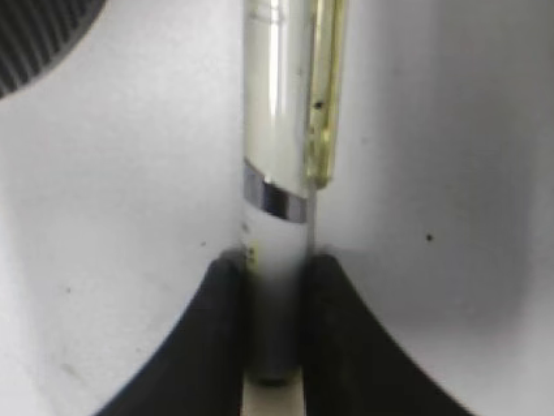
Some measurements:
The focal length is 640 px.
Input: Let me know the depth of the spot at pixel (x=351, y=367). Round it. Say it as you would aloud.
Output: eight centimetres
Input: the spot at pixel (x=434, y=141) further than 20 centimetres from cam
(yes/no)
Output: no
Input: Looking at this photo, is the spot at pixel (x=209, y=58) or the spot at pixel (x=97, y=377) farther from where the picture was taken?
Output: the spot at pixel (x=97, y=377)
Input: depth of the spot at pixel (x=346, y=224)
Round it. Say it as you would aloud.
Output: twelve centimetres
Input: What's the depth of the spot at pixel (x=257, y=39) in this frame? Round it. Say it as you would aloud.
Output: ten centimetres
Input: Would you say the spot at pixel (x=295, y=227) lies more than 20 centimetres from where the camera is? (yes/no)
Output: no
